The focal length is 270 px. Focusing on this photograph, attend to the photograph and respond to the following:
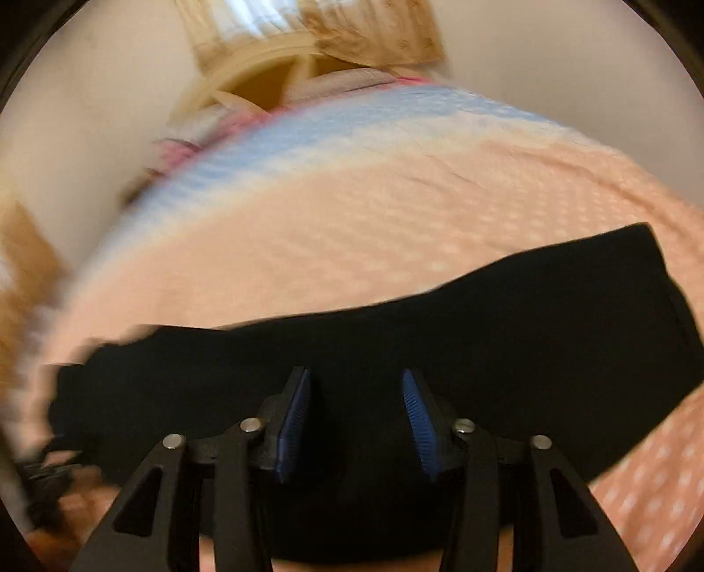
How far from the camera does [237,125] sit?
37.68 inches

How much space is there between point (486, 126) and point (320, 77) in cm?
119.9

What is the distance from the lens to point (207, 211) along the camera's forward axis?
1.047ft

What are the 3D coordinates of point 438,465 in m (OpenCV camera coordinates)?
(0.023, 0.044, 0.062)

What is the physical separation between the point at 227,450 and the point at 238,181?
40.3cm

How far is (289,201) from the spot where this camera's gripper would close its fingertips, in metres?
0.185

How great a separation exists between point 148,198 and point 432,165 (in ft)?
3.077

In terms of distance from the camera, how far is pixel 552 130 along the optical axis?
0.882ft

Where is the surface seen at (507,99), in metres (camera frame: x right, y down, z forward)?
(0.985, -1.305, 1.156)

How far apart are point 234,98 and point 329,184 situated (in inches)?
58.71

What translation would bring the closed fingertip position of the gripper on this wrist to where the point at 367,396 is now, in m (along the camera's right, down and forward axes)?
(0.005, 0.004, -0.015)

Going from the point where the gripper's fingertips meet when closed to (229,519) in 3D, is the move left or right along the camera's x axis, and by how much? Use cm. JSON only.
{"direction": "left", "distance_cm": 2.8}

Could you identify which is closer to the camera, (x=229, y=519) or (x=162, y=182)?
(x=229, y=519)

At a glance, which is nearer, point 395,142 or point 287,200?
point 287,200

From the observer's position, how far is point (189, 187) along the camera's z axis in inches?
19.29

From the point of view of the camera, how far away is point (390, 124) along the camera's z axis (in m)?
0.377

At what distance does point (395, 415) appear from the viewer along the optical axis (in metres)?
0.107

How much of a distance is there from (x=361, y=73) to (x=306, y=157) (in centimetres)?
109.3

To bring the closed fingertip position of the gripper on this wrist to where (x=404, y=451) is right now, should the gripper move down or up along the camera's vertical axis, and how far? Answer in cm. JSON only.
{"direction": "down", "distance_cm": 2.4}

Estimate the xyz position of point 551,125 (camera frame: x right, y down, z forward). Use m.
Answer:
(0.339, -0.305, 0.294)

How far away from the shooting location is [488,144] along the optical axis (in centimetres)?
24.2

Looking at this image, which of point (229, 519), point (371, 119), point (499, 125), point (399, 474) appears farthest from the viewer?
point (371, 119)

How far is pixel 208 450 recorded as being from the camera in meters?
0.065

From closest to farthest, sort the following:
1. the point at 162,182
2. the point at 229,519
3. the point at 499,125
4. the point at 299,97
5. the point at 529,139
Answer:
the point at 229,519 < the point at 529,139 < the point at 499,125 < the point at 162,182 < the point at 299,97

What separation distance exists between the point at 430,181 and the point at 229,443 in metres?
0.218

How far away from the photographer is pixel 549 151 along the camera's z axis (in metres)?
0.205
